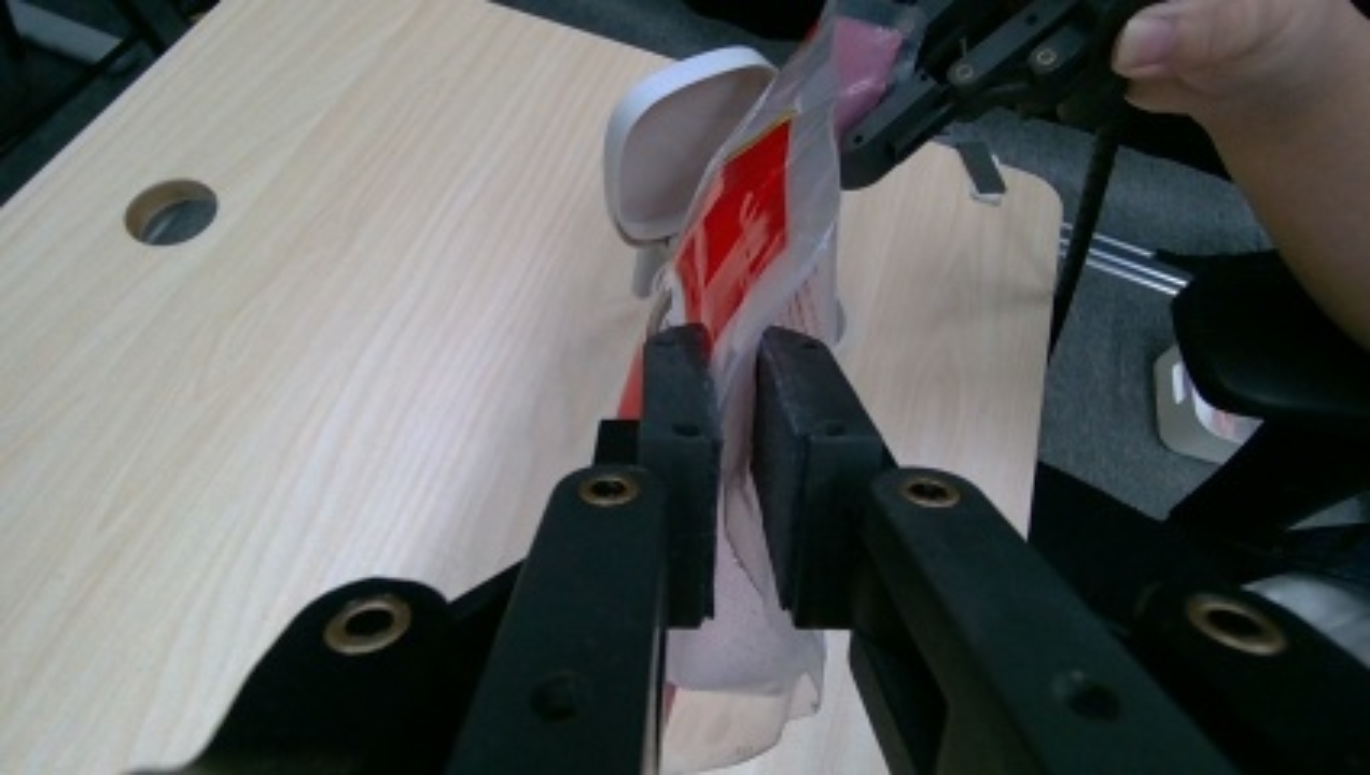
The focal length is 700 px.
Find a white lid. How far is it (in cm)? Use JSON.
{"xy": [686, 104], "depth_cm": 24.3}
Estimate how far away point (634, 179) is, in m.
0.27
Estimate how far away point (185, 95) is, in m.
0.44
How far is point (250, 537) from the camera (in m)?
0.33
